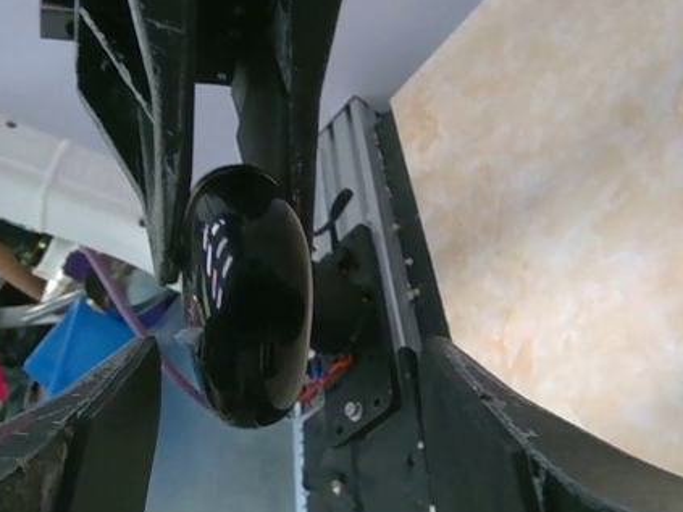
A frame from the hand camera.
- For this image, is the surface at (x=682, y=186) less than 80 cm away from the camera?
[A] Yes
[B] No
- [A]
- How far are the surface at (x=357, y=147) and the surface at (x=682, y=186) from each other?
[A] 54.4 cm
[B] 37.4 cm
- [B]
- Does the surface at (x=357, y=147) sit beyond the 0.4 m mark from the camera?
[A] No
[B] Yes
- [B]
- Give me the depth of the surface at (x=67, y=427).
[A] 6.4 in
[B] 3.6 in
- [B]
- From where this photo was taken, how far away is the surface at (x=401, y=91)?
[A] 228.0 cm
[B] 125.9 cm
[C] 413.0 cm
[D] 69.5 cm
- [D]
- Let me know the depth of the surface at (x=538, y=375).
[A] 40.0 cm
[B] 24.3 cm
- [A]
